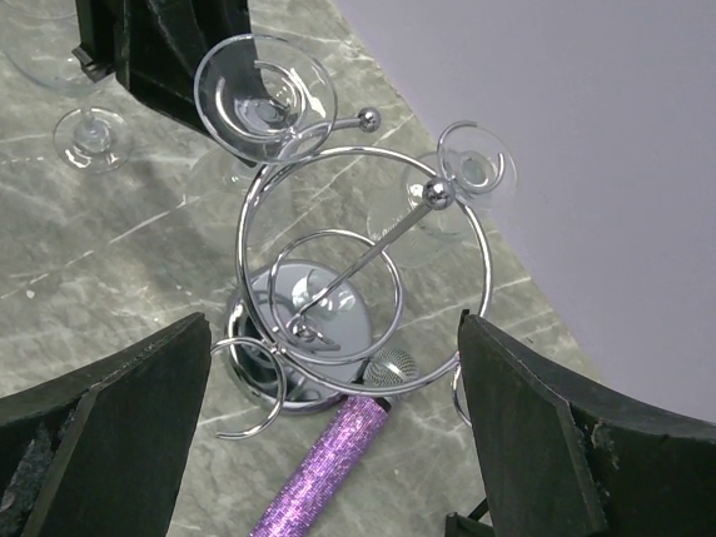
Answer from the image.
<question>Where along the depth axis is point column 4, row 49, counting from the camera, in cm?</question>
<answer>Somewhere near 45.4 centimeters.</answer>
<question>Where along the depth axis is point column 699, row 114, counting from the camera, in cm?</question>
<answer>Somewhere near 37.4 centimeters.</answer>
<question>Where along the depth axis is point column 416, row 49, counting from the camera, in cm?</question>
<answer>Somewhere near 55.1 centimeters.</answer>
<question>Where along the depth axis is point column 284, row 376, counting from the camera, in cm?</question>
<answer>Somewhere near 44.8 centimeters.</answer>
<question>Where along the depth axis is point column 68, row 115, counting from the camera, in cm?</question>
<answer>Somewhere near 46.4 centimeters.</answer>
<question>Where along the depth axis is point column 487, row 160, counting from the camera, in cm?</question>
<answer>Somewhere near 31.1 centimeters.</answer>
